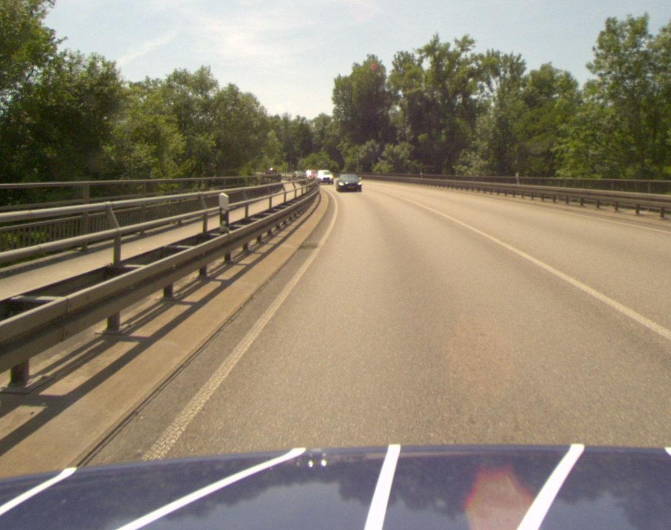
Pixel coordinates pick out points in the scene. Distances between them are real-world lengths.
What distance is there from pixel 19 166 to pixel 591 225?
18.8m

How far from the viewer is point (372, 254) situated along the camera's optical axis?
11.1 metres

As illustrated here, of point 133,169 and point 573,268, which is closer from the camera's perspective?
point 573,268

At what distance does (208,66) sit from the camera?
193ft

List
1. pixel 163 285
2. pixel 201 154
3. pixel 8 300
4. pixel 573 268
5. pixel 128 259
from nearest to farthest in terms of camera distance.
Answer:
pixel 163 285, pixel 8 300, pixel 573 268, pixel 128 259, pixel 201 154

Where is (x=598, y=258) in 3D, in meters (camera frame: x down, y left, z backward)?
(-0.11, -4.77, -9.35)

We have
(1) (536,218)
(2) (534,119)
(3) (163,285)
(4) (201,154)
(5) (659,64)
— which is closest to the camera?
(3) (163,285)

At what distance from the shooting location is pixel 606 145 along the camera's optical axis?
33.6 m

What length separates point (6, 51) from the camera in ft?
65.0

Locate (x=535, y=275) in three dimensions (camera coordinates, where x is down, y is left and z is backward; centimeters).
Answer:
(16, -318, -831)

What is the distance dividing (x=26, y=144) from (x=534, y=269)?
66.4 feet

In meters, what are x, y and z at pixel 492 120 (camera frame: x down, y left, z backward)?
(-17.54, -19.43, -62.64)

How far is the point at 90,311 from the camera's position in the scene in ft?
15.5

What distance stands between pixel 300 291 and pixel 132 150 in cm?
1687

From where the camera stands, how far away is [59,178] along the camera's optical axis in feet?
67.0

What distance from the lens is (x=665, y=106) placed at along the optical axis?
2899cm

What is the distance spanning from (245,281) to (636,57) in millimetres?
31235

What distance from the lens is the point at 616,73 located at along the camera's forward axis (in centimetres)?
2986

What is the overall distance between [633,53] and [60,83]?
97.8 ft

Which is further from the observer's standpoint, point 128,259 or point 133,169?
point 133,169

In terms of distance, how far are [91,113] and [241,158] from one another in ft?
109

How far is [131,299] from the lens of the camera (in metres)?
4.97

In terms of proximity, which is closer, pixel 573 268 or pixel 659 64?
pixel 573 268
